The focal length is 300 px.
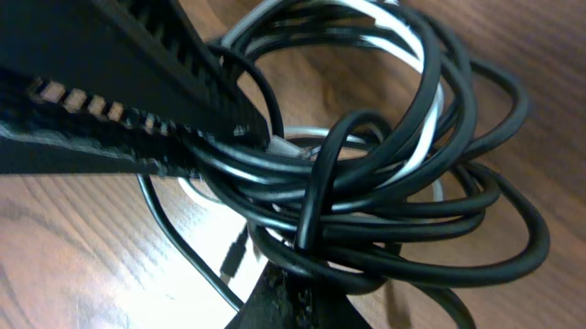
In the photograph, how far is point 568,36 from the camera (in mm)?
163

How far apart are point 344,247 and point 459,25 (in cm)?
16.3

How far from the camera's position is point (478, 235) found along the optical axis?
0.165 meters

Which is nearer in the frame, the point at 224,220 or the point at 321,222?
the point at 321,222

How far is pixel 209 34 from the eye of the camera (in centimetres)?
20.4

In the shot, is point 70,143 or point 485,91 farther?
point 485,91

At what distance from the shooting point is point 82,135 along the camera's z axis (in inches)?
2.57

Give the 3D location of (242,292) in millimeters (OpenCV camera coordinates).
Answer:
(-31, 83, 188)

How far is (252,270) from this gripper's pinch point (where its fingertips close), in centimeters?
10.2

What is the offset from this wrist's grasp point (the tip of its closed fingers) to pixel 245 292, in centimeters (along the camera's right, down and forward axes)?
(-2.8, 4.7, 9.3)

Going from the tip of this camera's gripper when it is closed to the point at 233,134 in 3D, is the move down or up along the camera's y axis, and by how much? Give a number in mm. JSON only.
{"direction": "up", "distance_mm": 43}

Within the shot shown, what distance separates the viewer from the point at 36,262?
219 millimetres

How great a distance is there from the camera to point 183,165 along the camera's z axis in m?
0.086

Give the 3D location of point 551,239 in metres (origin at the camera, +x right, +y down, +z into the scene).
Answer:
(0.141, 0.041, 0.158)

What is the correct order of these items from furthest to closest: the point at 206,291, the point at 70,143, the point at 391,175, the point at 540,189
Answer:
1. the point at 206,291
2. the point at 540,189
3. the point at 391,175
4. the point at 70,143

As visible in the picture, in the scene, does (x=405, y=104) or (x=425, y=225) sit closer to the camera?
(x=425, y=225)

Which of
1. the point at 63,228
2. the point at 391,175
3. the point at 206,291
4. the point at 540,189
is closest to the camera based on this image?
the point at 391,175

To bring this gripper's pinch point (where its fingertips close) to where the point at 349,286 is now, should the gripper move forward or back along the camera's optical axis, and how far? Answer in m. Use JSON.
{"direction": "back", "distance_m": 0.019}

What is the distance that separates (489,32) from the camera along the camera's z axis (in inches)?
6.72

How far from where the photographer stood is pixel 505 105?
0.167 meters

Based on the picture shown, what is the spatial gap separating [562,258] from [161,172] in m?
0.201

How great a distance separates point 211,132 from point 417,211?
0.211ft

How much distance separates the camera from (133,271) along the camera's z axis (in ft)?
0.667

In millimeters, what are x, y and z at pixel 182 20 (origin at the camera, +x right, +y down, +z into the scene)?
(-30, -40, 83)

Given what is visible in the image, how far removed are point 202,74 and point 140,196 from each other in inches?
6.07

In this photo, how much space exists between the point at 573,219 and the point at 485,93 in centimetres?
8.1

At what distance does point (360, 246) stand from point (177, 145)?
0.195 feet
